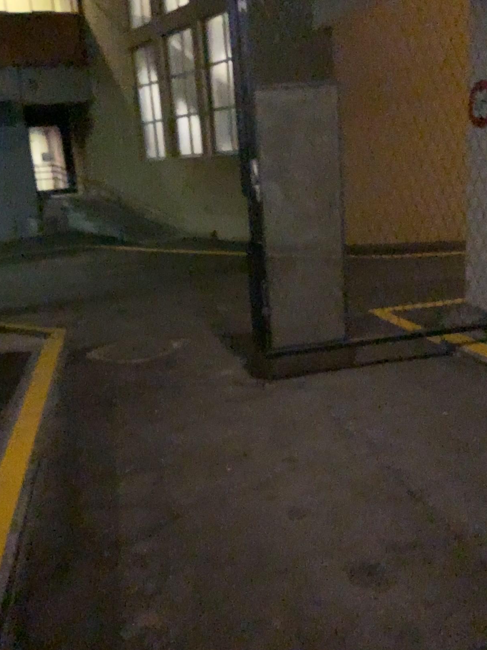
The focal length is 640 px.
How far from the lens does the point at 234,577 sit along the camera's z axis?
246 cm

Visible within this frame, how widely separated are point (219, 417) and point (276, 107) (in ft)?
6.78

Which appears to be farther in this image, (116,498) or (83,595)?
(116,498)

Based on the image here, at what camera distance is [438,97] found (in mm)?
4433

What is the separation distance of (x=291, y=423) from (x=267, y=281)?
111 cm

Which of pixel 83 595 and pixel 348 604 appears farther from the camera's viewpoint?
pixel 83 595

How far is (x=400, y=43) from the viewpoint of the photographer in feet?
14.3

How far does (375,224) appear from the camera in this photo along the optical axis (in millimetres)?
4697

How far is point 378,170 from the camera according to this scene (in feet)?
15.0

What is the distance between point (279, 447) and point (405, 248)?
1962 millimetres

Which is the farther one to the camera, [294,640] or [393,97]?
[393,97]

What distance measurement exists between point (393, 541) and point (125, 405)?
2252mm

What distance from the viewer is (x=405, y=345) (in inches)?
197

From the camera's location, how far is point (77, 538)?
2804 mm

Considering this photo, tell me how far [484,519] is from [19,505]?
6.83 feet

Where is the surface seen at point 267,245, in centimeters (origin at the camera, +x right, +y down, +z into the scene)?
(16, -55, 446)

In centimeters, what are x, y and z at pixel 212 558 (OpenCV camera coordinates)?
(-12, 93, 258)

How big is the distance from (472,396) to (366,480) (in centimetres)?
123

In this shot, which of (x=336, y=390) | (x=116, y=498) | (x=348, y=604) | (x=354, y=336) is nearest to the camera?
(x=348, y=604)

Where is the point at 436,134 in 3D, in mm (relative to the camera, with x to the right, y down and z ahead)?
(1341, -1331, 4492)

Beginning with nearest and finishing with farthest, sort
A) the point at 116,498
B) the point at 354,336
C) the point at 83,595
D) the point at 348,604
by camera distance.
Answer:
the point at 348,604
the point at 83,595
the point at 116,498
the point at 354,336

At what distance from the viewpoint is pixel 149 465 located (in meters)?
3.44

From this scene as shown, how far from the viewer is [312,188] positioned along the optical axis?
4.43 metres
